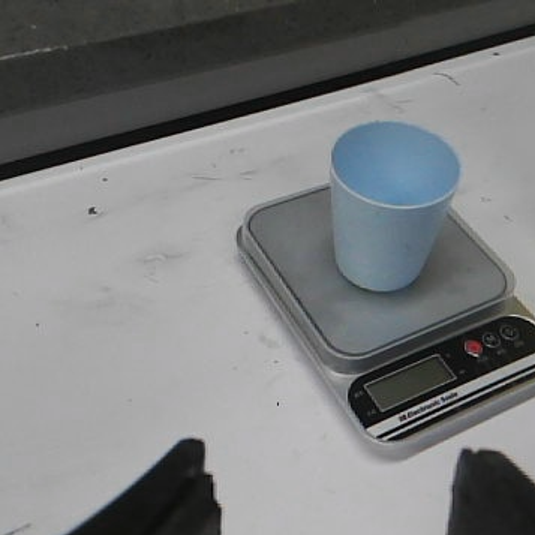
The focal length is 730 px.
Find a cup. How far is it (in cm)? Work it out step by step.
Location: (396, 173)
Edge pixels: (395, 122), (395, 289)
Apparent span = 289 - 122 = 167 px
Physical span ≈ 10.0 cm
Distance from the camera = focal length * physical span / apparent span = 730 * 10.0 / 167 = 43.7 cm
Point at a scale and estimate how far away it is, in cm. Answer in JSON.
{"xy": [435, 355], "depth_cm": 45.2}
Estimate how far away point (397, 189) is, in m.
0.460
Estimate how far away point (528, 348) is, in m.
0.463
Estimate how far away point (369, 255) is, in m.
0.430
